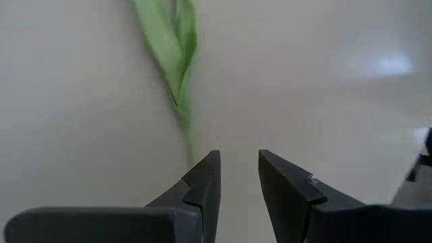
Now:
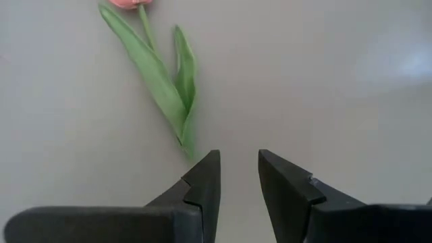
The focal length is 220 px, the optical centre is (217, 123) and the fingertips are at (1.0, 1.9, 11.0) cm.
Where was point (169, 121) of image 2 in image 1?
[165, 75]
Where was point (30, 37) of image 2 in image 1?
out of view
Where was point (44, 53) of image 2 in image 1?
out of view
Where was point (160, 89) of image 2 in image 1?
[155, 26]
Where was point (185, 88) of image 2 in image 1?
[183, 39]
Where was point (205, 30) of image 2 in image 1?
out of view
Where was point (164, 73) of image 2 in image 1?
[162, 13]
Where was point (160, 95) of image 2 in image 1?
[156, 34]
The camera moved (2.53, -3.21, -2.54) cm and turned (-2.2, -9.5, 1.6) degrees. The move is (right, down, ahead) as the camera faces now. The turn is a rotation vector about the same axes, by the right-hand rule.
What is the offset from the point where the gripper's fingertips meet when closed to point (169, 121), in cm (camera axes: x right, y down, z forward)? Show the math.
Same point in image 1: (165, 75)
Lens distortion: small
With the camera's turn undone = (165, 75) rotated by (2.2, 9.5, -1.6) degrees = (201, 68)
Shift in y = 68 - 121 = -53 px
Pixels from centre = 68 - 123 = -55 px
Depth = (focal length * move down - pixels from centre * move ahead) / shift = (220 * (-3.21) - (-55) * (-2.54)) / (-53) = (-706.2 - 139.7) / (-53) = -845.9 / (-53) = 16.0 cm
Right of the camera = (x - centre x) * depth / focal length = (169 - 217) * 16.0 / 220 = -3.5 cm
Down from the camera = (y - centre y) * depth / focal length = (121 - 123) * 16.0 / 220 = -0.1 cm
Offset = (right, down, depth) - fingertips = (-3.5, -0.1, 16.0) - (1.0, 1.9, 11.0) = (-4.5, -2.0, 5.0) cm
Would the fingertips close on that exact spot? no
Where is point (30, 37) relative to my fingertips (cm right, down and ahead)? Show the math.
Same point in image 1: out of view, so can't triangulate
Estimated depth ≈ 13.8 cm
Right of the camera ≈ -12.0 cm
Down from the camera ≈ -5.5 cm
Offset = (right, down, depth) - fingertips = (-12.0, -5.5, 13.8) - (1.0, 1.9, 11.0) = (-13.0, -7.4, 2.8) cm
Would the fingertips close on that exact spot? no
